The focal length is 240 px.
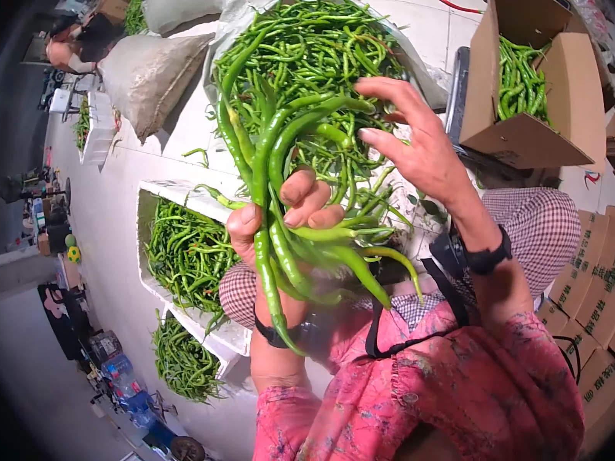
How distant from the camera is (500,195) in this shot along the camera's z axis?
378 millimetres

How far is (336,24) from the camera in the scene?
449 millimetres

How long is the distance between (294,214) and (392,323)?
28.6 centimetres

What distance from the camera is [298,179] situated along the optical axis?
180 mm

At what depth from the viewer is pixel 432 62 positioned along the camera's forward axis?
0.524 metres

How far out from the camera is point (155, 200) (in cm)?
79.3

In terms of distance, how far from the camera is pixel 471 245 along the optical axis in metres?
0.217

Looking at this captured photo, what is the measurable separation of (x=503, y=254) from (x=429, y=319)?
6.81 inches

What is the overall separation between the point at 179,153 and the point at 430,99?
3.242 ft

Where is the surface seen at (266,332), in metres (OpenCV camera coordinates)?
(-0.053, 0.129, 0.276)

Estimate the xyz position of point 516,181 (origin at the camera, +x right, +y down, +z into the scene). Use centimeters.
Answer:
(59.2, -13.3, 46.4)

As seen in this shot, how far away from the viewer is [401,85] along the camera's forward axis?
18.0 cm

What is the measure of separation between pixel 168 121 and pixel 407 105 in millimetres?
1166

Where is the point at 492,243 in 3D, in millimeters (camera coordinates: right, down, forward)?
(201, 18, 201)

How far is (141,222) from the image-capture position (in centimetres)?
75.4

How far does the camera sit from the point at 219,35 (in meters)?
0.568

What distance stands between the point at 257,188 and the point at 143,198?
79.4 centimetres
